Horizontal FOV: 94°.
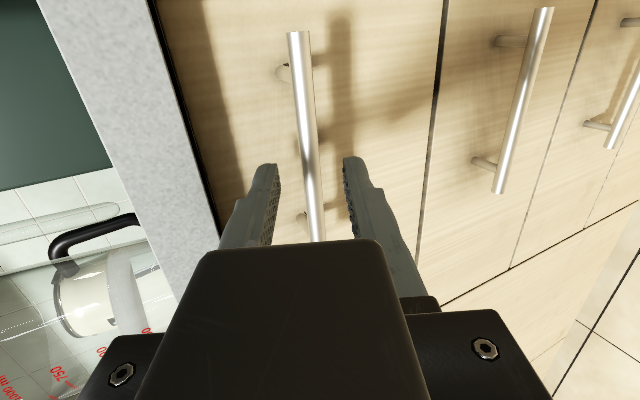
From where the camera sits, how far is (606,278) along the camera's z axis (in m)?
0.699

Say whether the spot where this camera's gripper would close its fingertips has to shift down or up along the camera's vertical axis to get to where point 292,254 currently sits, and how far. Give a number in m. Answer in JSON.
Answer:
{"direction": "down", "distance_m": 0.023}

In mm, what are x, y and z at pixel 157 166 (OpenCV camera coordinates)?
(-79, -16, 145)

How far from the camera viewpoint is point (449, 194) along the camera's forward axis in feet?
0.952

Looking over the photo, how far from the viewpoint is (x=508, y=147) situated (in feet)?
0.803

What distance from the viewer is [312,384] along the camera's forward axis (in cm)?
3.1

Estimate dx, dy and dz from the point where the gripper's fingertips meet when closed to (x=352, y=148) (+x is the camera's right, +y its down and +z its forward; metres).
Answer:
(0.028, -0.022, 0.048)

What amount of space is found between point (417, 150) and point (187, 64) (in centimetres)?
17.7

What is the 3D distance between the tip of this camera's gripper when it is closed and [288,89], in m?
0.053

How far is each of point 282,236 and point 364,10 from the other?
6.13 inches

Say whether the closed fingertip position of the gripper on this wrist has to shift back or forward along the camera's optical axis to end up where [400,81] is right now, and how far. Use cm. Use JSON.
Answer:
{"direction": "forward", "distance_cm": 4.2}

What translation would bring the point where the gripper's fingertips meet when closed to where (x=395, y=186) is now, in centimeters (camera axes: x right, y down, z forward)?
(6.8, 0.3, 8.5)

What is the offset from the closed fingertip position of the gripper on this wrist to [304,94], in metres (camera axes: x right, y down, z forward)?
(-0.003, -0.037, -0.021)

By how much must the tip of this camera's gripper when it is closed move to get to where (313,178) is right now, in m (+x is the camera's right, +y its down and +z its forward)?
(0.001, 0.003, 0.002)

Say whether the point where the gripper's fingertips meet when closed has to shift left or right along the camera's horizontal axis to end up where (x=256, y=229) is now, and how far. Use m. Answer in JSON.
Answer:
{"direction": "left", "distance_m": 0.019}

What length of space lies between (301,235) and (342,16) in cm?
14.7

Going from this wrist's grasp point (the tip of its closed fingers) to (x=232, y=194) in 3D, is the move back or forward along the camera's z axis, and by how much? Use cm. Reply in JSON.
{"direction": "forward", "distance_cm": 2.2}

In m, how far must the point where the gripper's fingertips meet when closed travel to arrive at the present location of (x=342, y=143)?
0.054

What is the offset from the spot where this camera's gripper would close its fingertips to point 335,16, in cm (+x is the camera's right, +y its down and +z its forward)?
(1.4, -9.0, 0.4)

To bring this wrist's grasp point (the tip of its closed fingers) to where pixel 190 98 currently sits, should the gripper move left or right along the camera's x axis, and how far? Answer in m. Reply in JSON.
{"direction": "left", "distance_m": 0.063}
